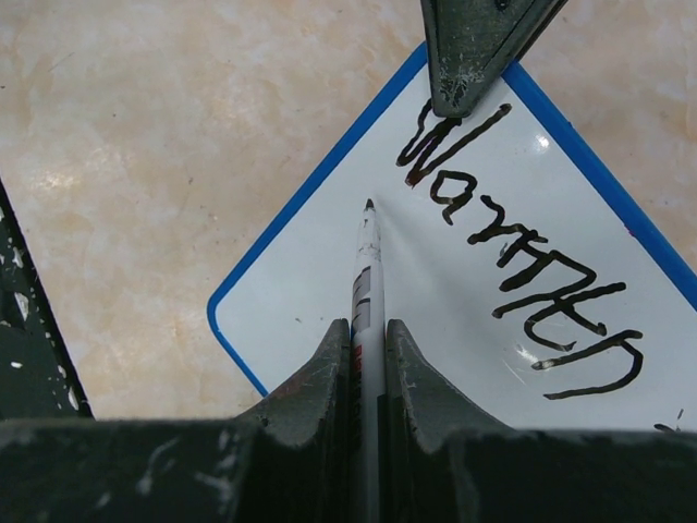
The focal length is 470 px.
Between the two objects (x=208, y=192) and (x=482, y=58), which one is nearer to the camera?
(x=482, y=58)

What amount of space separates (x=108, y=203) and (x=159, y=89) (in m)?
0.08

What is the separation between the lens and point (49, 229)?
1.012ft

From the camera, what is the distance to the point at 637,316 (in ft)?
0.48

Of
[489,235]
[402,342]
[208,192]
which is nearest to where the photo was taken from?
[402,342]

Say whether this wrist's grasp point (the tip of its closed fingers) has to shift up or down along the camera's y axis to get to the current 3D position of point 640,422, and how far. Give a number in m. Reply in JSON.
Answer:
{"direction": "down", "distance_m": 0.035}

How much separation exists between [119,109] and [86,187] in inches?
2.17

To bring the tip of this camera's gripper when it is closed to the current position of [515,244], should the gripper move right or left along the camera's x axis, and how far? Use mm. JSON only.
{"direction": "right", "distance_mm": 50}

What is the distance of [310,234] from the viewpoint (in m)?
0.21

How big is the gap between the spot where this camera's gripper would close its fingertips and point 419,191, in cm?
5.6

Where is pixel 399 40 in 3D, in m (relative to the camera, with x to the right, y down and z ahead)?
(0.036, -0.154, 0.326)

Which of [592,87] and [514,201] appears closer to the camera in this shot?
[514,201]

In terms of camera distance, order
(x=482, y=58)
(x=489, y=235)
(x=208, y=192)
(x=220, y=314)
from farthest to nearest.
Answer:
(x=208, y=192) → (x=220, y=314) → (x=489, y=235) → (x=482, y=58)

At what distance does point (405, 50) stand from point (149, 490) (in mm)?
340

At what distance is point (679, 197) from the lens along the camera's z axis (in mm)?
321

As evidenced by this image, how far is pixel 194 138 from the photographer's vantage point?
0.32m

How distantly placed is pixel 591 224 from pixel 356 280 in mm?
77

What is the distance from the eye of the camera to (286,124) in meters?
0.32

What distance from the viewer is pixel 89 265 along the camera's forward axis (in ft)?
1.01

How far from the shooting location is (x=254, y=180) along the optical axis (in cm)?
31.4

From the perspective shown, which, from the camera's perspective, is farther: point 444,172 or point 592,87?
point 592,87

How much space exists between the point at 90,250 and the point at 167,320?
66 mm

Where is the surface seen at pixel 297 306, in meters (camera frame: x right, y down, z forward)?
(-0.023, 0.021, 0.226)

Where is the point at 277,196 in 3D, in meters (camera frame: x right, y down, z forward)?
(-0.046, -0.042, 0.313)

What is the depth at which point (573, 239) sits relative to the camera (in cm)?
14.9

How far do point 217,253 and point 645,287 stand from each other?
0.24 meters

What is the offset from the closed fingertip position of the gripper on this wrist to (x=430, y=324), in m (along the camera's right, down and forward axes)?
(0.026, 0.004, 0.044)
